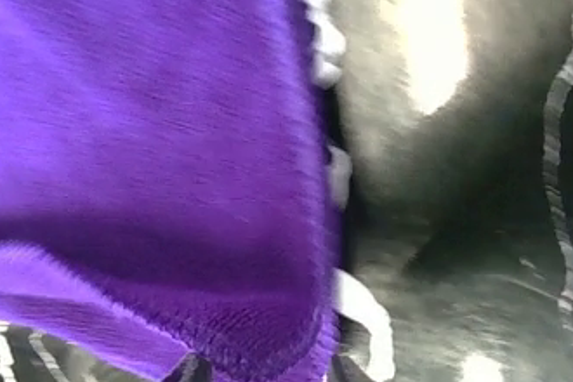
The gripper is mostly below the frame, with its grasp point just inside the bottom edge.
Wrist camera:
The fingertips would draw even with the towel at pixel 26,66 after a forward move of 67 mm.
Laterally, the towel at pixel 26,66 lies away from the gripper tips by 59 mm left.
